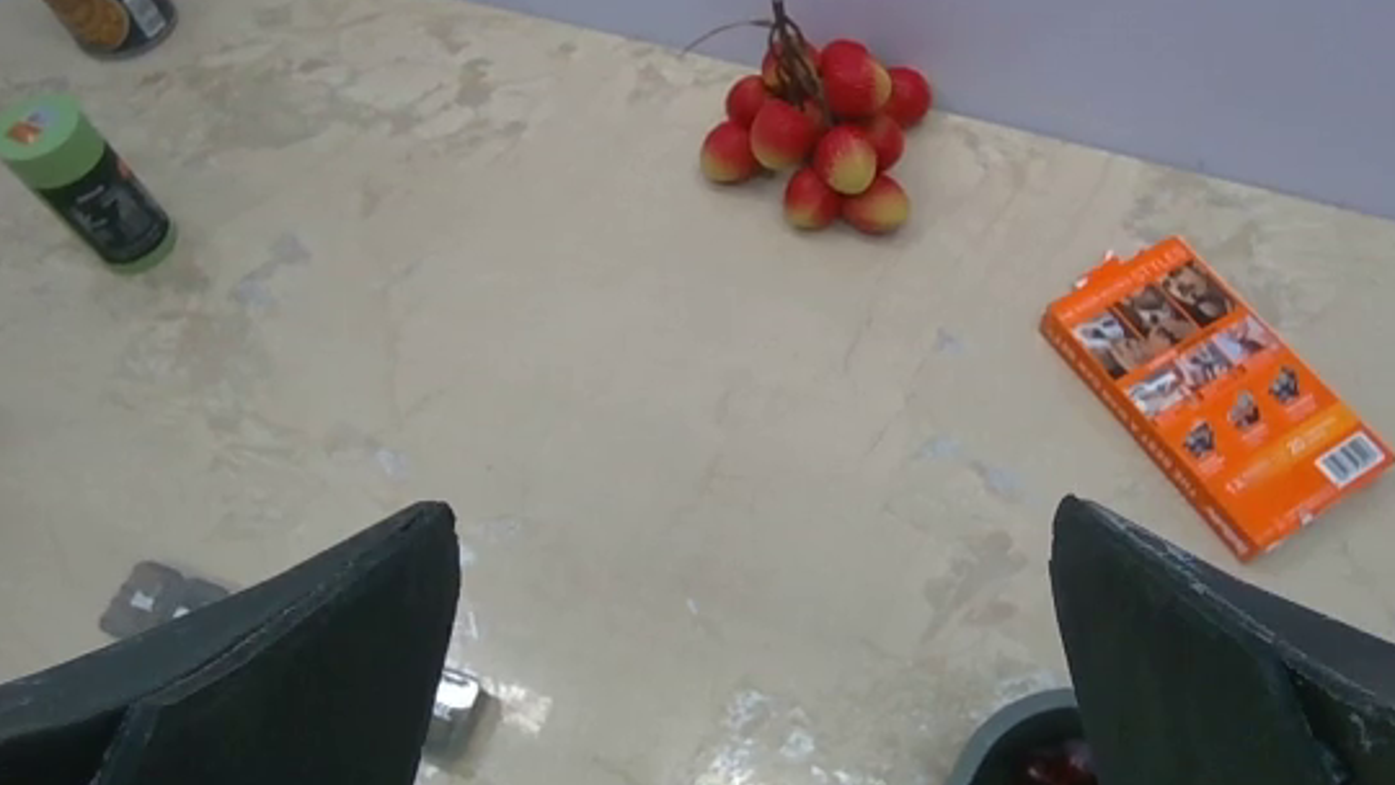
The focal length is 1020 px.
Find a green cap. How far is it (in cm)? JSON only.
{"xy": [45, 138], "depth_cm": 55.3}
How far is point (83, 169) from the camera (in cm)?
56.7
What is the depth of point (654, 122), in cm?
68.9
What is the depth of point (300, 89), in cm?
71.3
